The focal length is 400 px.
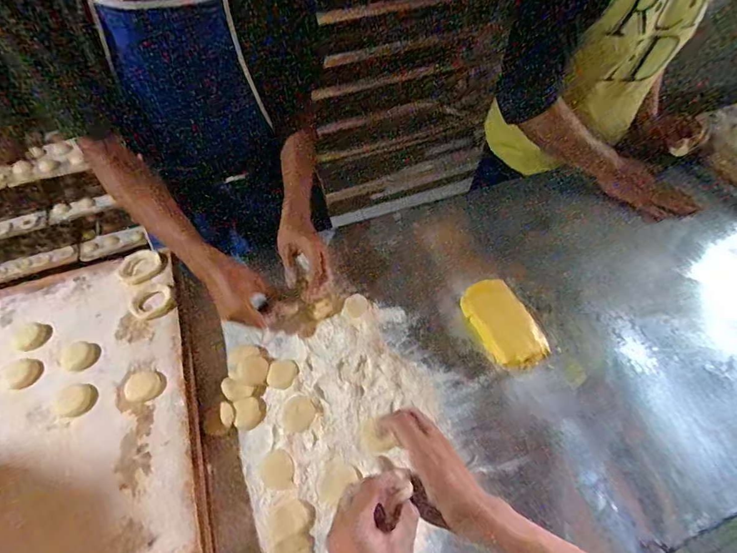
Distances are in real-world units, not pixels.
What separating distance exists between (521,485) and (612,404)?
178mm

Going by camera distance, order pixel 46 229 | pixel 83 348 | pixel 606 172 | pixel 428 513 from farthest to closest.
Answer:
pixel 46 229 → pixel 606 172 → pixel 83 348 → pixel 428 513

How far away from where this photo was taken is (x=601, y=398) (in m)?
0.571

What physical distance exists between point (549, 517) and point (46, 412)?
25.78 inches

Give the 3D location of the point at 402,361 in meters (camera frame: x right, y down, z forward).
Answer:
(0.051, 0.129, 0.617)

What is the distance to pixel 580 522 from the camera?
1.604 feet

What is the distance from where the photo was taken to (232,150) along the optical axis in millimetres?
695

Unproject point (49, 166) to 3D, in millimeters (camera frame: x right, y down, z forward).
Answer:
(-1163, -402, 1474)

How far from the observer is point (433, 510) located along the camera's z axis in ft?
1.333

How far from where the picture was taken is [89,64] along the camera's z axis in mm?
553

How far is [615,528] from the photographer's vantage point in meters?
0.482

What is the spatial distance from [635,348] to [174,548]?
66.9 centimetres

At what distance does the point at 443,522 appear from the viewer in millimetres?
402

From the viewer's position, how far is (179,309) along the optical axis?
2.074 ft

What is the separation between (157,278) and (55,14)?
36.7cm

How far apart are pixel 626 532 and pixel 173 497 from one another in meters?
0.536

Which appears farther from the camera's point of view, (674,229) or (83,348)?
(674,229)

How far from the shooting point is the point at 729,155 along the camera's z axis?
74.8 cm

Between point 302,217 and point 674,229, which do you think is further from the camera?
point 674,229

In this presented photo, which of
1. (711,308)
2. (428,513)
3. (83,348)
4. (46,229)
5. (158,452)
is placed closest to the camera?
(428,513)

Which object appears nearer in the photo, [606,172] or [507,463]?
[507,463]

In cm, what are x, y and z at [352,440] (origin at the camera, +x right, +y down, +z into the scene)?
(-2.2, 22.5, 55.5)

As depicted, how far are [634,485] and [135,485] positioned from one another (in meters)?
0.609
